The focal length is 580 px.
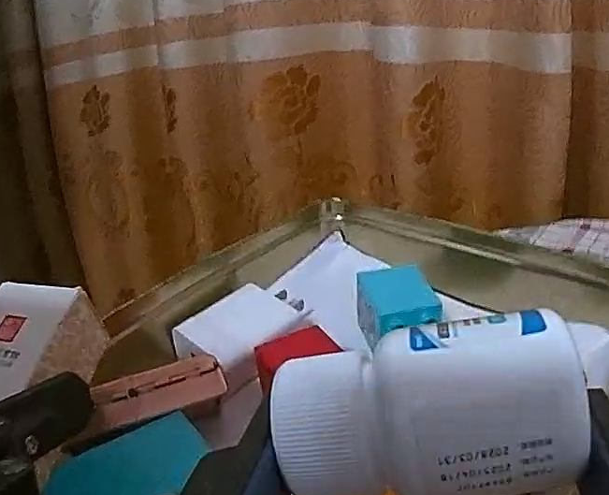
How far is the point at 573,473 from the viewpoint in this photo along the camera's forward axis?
8.7 cm

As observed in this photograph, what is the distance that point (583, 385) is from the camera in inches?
3.46

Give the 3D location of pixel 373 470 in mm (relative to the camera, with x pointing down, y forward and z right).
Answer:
(39, 95, 11)

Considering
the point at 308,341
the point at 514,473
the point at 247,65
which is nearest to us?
the point at 514,473

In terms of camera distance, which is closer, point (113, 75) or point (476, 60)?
point (476, 60)

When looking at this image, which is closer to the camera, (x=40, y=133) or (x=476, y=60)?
(x=476, y=60)

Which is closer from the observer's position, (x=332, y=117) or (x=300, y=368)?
(x=300, y=368)

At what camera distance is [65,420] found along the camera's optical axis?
151 mm

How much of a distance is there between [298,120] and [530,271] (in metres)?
0.417

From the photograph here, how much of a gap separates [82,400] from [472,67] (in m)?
0.481

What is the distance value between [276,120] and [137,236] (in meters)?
0.398

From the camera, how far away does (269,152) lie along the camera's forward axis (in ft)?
2.157

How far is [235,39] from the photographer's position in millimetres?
611

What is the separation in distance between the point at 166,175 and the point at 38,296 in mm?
734

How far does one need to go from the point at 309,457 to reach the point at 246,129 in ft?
1.903

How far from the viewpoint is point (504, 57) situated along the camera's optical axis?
19.11 inches

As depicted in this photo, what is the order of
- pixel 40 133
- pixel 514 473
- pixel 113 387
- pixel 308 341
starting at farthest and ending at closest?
pixel 40 133
pixel 308 341
pixel 113 387
pixel 514 473

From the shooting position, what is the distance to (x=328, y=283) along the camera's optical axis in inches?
12.96

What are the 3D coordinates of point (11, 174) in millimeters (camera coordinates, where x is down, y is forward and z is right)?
(-148, 1090, -623)

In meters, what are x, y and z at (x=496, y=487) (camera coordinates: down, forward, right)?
(0.042, 0.089, 0.032)

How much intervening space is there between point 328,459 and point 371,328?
179 mm

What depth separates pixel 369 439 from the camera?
9.5cm

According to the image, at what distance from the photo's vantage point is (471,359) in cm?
9.4
